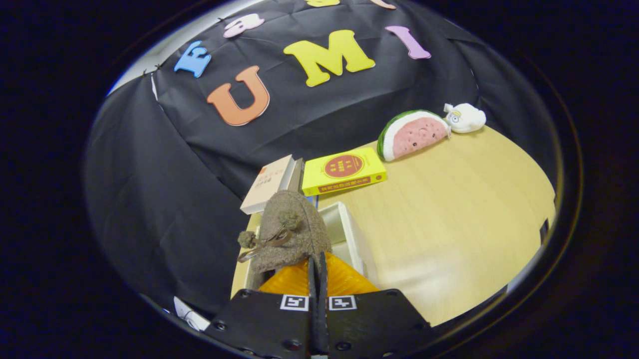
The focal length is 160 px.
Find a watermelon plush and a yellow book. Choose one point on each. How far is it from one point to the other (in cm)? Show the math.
Watermelon plush: at (416, 128), depth ≈ 45.8 cm
Yellow book: at (347, 170), depth ≈ 52.4 cm
Offset across the image ≈ 29.1 cm
Depth offset = 52.4 - 45.8 = 6.6 cm
Straight-line distance = sqrt(offset across the image^2 + depth offset^2) = sqrt(29.1^2 + 6.6^2) = 29.8 cm
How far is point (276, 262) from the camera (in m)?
0.12
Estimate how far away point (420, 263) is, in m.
0.25
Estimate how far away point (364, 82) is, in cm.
58.6
